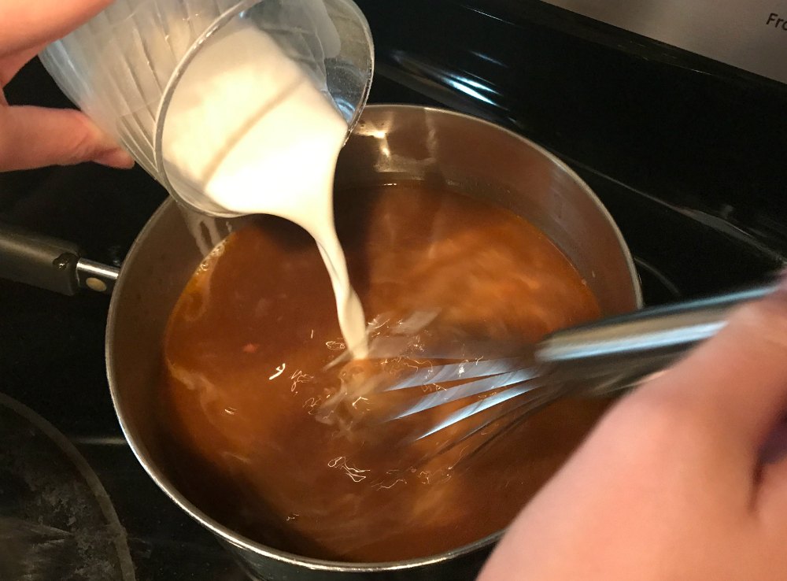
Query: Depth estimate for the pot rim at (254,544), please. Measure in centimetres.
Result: Roughly 39.3 cm from the viewpoint.
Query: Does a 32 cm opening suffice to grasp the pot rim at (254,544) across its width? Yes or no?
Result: Yes
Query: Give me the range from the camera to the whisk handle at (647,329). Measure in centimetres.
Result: Approximately 31.6 cm.
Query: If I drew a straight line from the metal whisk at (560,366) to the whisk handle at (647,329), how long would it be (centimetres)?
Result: Best guess: 7.0 cm.
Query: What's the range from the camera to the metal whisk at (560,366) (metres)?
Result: Its depth is about 0.382 m.
